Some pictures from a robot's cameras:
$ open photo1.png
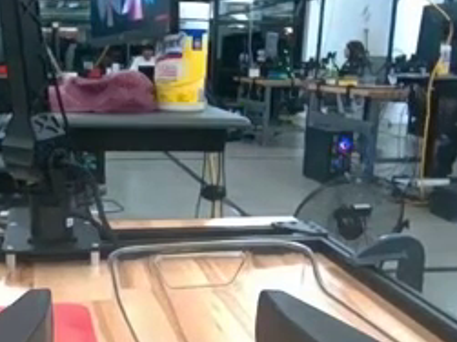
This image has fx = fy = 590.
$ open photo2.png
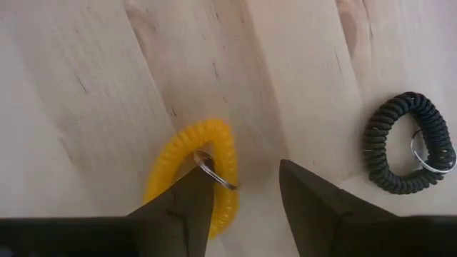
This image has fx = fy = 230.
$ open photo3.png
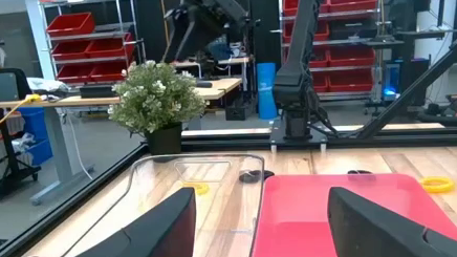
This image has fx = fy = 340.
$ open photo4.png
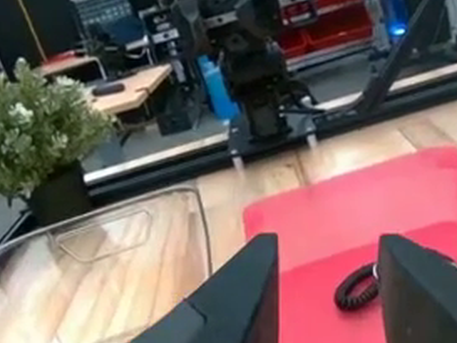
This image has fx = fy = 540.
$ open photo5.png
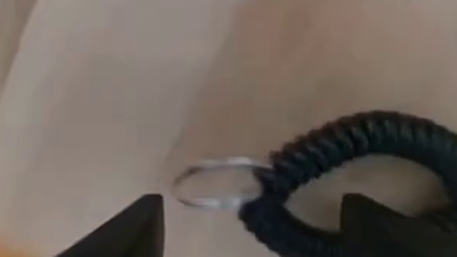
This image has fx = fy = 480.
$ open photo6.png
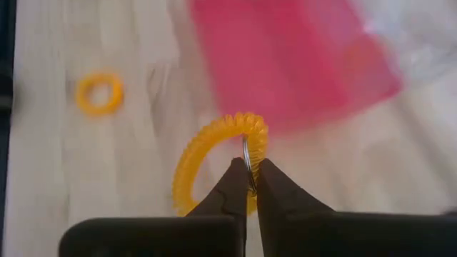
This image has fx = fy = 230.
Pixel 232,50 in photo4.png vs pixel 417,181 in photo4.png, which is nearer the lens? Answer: pixel 417,181 in photo4.png
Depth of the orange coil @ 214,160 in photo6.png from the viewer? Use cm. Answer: 25.4 centimetres
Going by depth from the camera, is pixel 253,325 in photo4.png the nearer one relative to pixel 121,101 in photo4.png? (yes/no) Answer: yes
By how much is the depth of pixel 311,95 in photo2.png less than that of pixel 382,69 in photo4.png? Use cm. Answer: 63.9 centimetres
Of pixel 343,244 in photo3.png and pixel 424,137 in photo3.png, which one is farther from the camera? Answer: pixel 424,137 in photo3.png
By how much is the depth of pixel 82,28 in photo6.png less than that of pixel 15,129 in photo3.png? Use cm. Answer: 281.0 centimetres
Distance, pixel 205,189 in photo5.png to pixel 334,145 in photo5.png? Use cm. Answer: 3.8 centimetres
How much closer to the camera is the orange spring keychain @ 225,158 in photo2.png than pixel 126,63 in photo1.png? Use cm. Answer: 124.7 centimetres
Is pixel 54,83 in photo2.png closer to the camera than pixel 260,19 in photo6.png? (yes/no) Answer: yes
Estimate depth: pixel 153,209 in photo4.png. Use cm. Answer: 72.8 centimetres
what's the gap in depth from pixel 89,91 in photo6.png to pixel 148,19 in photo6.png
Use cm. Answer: 4.4 centimetres
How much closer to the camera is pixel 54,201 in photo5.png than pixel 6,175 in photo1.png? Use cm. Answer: 88.1 centimetres
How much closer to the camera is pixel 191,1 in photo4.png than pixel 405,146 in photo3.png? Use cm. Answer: 15.1 centimetres
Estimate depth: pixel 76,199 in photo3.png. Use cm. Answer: 58.8 centimetres
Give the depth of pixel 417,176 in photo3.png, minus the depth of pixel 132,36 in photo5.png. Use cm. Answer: 45.9 centimetres
